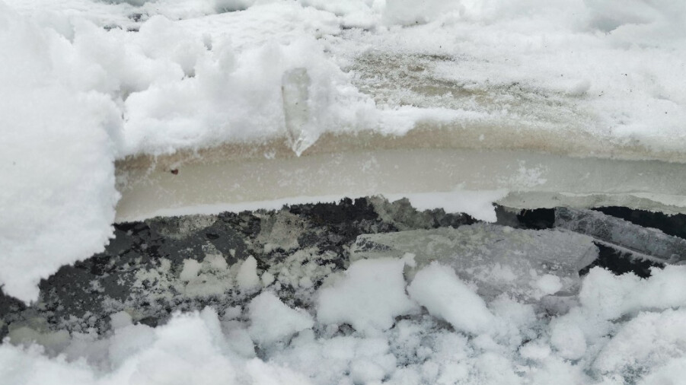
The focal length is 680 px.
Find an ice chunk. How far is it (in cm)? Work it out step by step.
Pixel: (492, 256)
Edge pixels: (355, 244), (590, 262)
Span in the image = sqrt((590 - 355)**2 + (262 - 244)**2) = 236 px
Actual span ~ 30.0 cm
Depth = focal length * actual span / span in the image = 680 * 30.0 / 236 = 86.4 cm
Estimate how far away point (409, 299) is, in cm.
84.9
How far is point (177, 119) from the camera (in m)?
0.672
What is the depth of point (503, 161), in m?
0.742
